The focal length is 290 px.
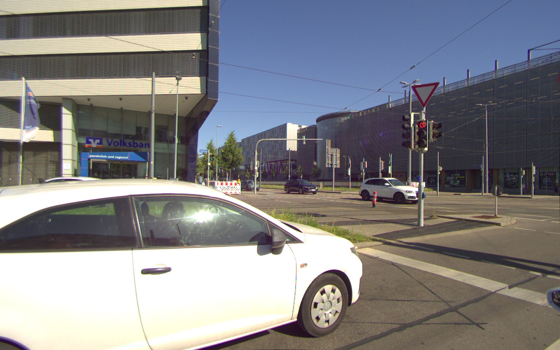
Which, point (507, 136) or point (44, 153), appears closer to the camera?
point (44, 153)

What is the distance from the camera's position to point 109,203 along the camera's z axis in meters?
1.98

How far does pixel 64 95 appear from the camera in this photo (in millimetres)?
26482

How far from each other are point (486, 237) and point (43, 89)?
33.9 m

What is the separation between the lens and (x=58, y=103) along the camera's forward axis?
28366mm

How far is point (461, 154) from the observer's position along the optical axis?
2470 inches

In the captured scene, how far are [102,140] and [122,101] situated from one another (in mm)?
4720

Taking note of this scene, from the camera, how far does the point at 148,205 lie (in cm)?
234

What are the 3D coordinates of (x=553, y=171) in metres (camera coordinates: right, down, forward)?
(46.83, -0.91, 49.64)

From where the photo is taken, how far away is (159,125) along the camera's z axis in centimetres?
3657

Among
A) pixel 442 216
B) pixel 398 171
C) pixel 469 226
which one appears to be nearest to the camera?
pixel 469 226

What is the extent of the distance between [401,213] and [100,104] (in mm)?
30755

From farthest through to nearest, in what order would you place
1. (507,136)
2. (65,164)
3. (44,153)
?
(507,136) > (44,153) > (65,164)

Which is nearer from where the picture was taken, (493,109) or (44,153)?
(44,153)

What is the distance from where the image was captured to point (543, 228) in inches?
339

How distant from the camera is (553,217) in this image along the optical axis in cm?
1111

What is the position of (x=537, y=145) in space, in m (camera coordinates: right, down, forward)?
(45.25, -5.35, 50.94)

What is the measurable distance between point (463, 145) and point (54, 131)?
70663 millimetres

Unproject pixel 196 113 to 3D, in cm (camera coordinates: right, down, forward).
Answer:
(-980, -703, 3275)

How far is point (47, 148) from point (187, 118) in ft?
46.0

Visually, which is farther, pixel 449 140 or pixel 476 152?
pixel 449 140

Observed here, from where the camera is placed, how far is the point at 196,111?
32124mm

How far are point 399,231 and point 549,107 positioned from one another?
230ft
